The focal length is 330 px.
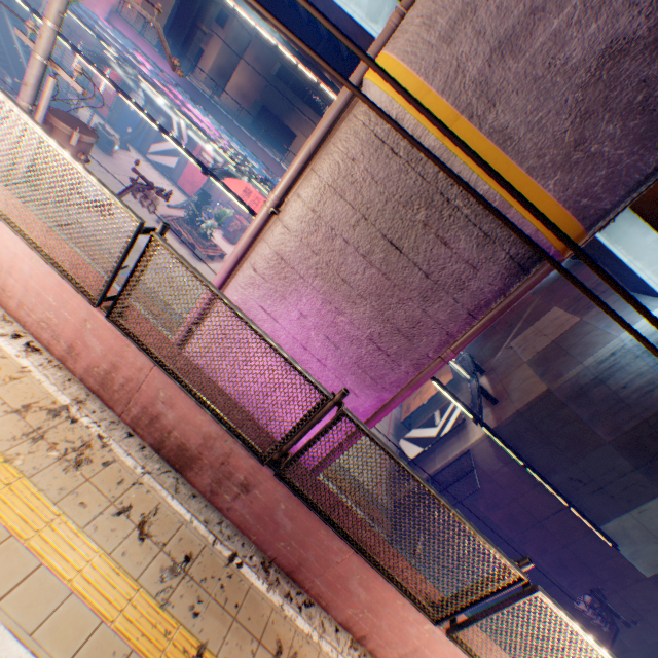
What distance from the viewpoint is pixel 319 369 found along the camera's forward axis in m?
5.02

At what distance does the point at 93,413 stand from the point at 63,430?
343 millimetres

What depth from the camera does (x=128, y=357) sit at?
374 centimetres

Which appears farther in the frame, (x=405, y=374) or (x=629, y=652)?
(x=629, y=652)

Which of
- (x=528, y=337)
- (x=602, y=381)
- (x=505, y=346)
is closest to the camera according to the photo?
(x=602, y=381)

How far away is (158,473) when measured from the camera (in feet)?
12.7

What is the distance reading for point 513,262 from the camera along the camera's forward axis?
4.00 metres

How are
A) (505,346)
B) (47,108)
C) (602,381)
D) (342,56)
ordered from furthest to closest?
(342,56) → (505,346) → (602,381) → (47,108)

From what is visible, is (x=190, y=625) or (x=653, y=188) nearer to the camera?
(x=190, y=625)

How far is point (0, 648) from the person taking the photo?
2.31m

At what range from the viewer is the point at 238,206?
27078 mm

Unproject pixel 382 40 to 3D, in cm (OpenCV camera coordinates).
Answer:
(67, -357, 408)

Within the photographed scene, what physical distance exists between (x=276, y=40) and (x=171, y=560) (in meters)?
35.9

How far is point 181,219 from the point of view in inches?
861

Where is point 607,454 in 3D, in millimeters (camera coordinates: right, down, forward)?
(11280, 5108, 13344)

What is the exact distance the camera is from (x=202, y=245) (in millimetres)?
21766

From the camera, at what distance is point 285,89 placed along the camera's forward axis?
43031mm

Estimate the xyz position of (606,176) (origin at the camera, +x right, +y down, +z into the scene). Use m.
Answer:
(2.96, -1.63, 3.52)

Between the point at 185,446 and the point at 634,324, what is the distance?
1523cm

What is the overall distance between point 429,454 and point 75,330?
652 inches

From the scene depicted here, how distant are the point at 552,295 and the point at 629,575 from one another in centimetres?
1346

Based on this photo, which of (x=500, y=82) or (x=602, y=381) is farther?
(x=602, y=381)

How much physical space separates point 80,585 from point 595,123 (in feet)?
21.5
